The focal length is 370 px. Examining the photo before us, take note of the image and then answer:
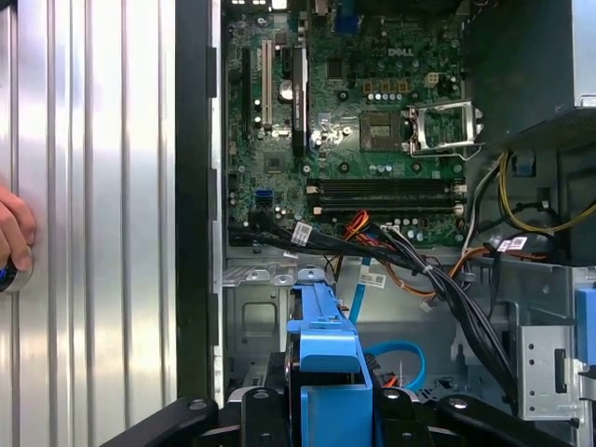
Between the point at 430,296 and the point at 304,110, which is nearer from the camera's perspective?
the point at 304,110

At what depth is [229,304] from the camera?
1.273 ft

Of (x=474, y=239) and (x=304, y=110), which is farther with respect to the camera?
(x=474, y=239)

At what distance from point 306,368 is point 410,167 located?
30.9 centimetres

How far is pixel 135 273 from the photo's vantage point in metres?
0.39

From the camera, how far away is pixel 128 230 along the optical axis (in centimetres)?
39.4

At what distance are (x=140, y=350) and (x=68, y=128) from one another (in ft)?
0.82

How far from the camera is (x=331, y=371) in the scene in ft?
0.38

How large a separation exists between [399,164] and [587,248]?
0.20m

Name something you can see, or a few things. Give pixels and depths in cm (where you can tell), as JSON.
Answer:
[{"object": "light blue looped cable", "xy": [422, 361]}, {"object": "cage", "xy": [256, 316], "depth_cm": 38.8}, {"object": "blue carrier", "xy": [326, 358], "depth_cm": 11.4}, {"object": "thin red cable", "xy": [357, 221]}]

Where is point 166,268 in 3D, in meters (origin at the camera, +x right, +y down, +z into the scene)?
(-0.138, 0.044, 0.394)

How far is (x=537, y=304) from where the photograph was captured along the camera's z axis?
0.885 feet

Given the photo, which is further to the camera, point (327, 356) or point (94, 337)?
point (94, 337)

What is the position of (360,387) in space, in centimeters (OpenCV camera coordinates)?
(2.0, 4.9, 11.2)

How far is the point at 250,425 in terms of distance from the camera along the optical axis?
9.2 centimetres

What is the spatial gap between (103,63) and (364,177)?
0.30 metres

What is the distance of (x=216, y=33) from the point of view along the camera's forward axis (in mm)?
228

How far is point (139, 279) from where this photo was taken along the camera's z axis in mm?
393
